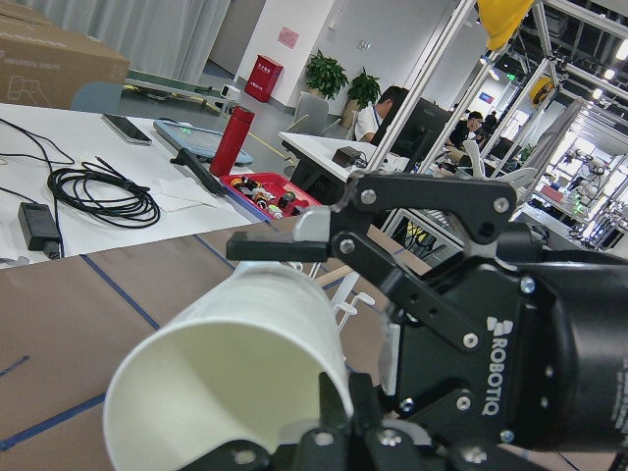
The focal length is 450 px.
### Where along the depth axis is the surface at [202, 365], counting from the camera? Answer in a sentence.
From the lens, the surface at [202, 365] is about 18.5 cm away.

### For this image, is the surface at [6, 197] less than 60 cm away from the camera?
No.

### Depth reading at the surface at [447, 457]? Answer in a sentence.
The z-distance from the camera to the surface at [447, 457] is 11.0 cm.

### Please report the distance between the lens and the surface at [224, 375]. Tell me briefly.
The surface at [224, 375] is at a depth of 19.0 cm.

### What depth does the camera see the surface at [456, 347] at? Tell me briefly.
The camera depth at the surface at [456, 347] is 17.3 cm.

### I want to know how far the surface at [291, 386] is from the camera. Answer in a sentence.
In this image, the depth of the surface at [291, 386] is roughly 19.4 cm.

### In this picture, how far from the camera is the surface at [317, 232]? Answer in a sentence.
By my estimate, the surface at [317, 232] is 17.0 cm from the camera.

